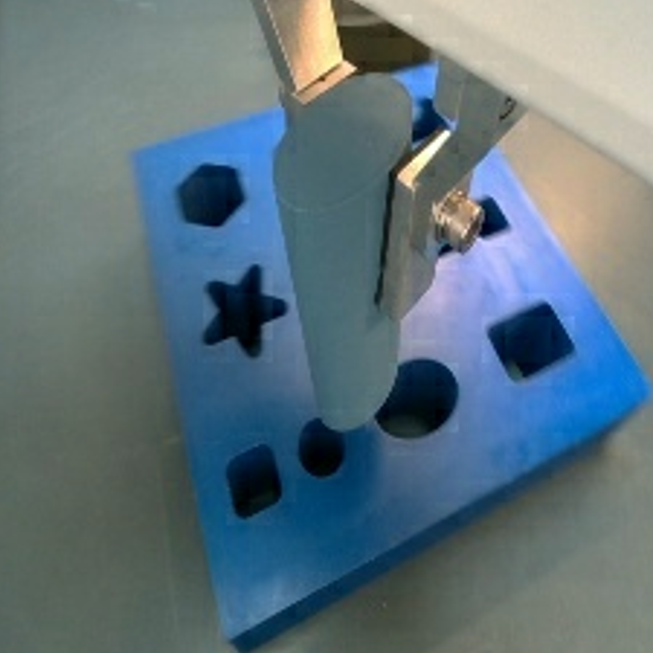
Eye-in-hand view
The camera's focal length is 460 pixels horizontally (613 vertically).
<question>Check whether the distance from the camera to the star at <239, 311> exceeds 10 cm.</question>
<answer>Yes.</answer>
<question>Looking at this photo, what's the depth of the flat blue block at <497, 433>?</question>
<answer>About 21.7 cm.</answer>
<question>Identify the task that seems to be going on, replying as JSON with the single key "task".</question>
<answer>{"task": "fitting a grey peg into a hole in a blue board"}</answer>
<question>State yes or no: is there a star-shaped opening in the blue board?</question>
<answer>Yes, there is one.</answer>
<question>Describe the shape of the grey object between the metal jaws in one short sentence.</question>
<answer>It is a long cylinder with rounded sides.</answer>
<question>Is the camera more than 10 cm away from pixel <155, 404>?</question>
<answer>Yes.</answer>
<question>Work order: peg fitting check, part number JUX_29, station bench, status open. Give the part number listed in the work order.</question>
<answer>JUX_29</answer>
